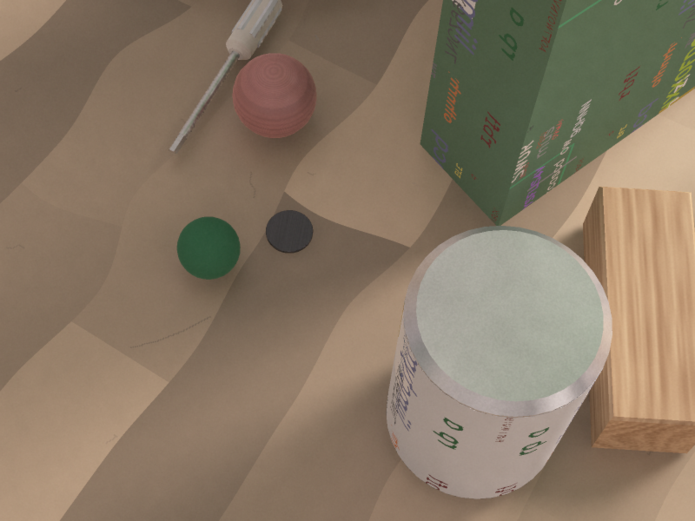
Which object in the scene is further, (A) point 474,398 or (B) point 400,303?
(B) point 400,303

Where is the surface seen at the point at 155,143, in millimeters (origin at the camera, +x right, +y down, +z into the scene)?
(-92, -56, 576)

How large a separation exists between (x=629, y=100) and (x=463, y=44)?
0.099m

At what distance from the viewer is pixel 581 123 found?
1.724 feet

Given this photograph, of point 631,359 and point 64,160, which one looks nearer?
point 631,359

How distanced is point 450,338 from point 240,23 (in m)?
0.248

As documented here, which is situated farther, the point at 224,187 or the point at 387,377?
the point at 224,187

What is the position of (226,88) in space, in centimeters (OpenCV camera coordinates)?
(-6.0, -8.5, 59.2)

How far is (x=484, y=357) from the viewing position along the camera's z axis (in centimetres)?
41.2

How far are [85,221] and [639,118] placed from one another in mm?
268

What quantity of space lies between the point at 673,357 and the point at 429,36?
214 millimetres

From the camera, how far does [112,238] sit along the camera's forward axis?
1.811ft

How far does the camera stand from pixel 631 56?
502mm

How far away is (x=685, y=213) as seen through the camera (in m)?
0.525

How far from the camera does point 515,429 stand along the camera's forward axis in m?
0.419

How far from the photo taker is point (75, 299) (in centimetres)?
53.8

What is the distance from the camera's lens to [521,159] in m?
0.509
